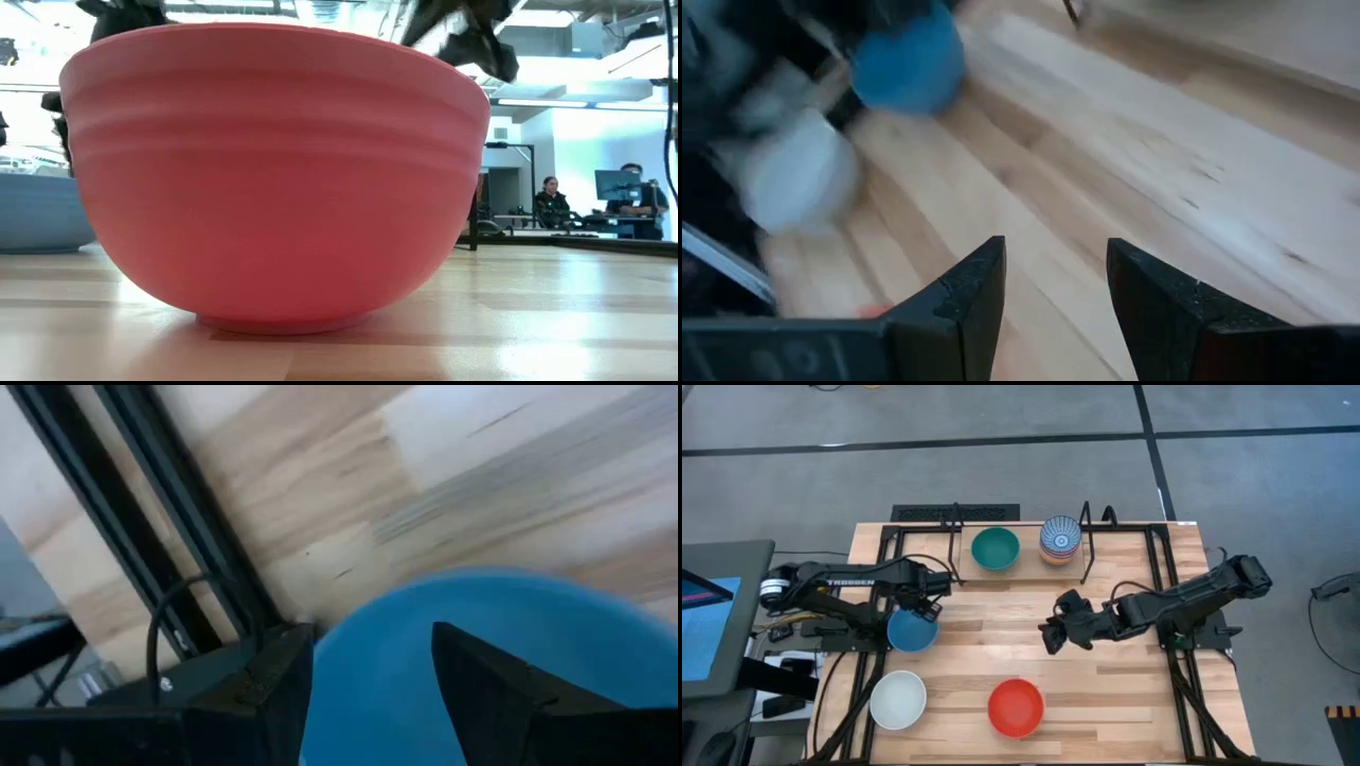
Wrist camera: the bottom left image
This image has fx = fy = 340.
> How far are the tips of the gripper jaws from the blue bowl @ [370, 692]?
9.6 cm
